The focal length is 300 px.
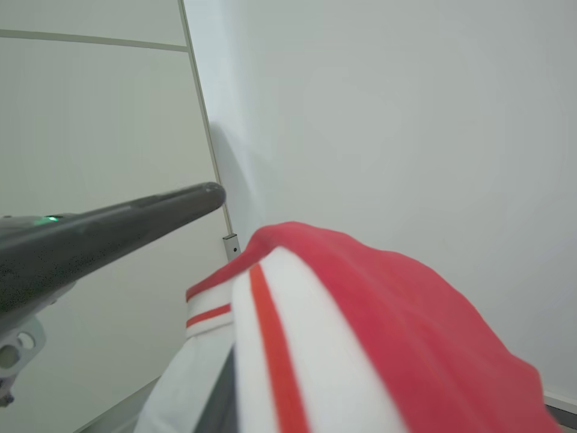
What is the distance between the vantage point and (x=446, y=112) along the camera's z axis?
1.812ft

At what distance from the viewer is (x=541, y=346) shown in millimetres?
526

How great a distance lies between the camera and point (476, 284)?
1.937ft

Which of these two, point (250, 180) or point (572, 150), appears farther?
point (250, 180)

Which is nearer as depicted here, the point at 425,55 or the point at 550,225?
the point at 550,225

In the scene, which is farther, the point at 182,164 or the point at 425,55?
the point at 182,164

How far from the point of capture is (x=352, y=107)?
0.69m

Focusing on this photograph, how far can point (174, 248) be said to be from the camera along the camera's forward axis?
26.11 inches

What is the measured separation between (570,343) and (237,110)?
3.361ft

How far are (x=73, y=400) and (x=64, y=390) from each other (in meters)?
0.03

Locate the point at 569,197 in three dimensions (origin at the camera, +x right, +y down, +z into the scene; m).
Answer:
(0.459, -0.033, 0.447)

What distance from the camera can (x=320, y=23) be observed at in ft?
2.24

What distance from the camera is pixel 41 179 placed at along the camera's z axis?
45.9 cm

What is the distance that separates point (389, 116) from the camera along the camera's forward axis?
635 mm

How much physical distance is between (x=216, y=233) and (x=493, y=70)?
2.060ft

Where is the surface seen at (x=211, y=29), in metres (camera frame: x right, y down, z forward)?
(-0.224, -0.545, 0.900)

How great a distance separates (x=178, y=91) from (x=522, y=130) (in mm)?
619

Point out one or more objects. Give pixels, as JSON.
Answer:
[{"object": "clothing", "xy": [399, 312]}]
